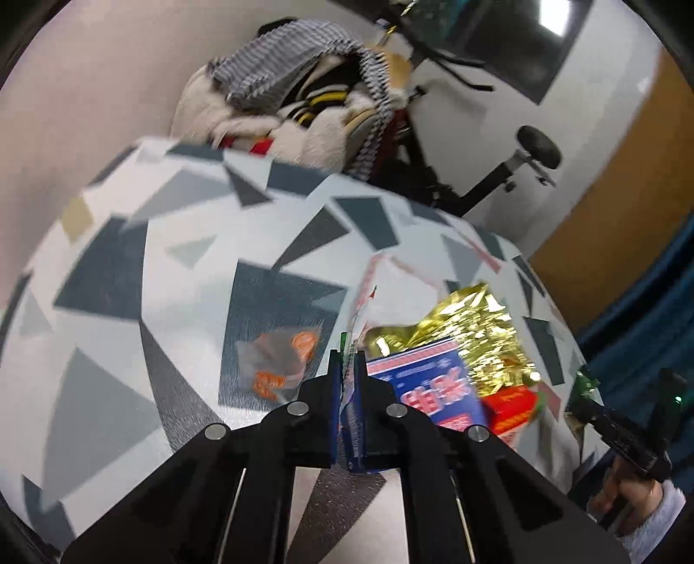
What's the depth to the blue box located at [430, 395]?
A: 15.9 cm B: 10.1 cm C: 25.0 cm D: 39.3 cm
A
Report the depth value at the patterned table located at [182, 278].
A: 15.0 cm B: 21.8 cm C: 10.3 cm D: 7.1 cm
B
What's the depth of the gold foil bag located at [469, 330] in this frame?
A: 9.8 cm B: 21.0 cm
B
